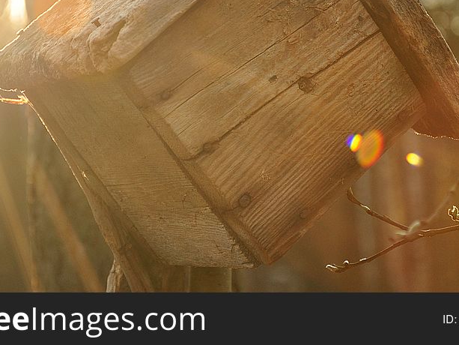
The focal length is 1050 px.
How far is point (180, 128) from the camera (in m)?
0.653
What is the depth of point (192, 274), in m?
0.819
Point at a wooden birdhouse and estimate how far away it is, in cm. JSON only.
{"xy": [238, 70], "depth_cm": 67.7}
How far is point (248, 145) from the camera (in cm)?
67.9
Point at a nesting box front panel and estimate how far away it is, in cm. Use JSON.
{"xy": [272, 100], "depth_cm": 68.3}
